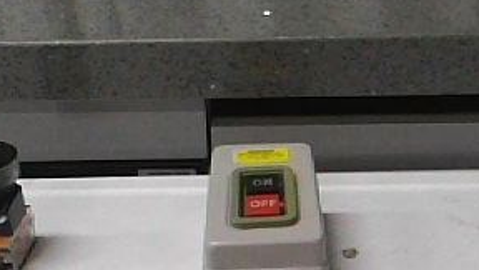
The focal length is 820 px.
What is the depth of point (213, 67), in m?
0.497
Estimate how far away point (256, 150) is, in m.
0.455
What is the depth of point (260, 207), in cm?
39.9
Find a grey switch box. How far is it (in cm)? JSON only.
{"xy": [265, 207], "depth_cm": 39.9}
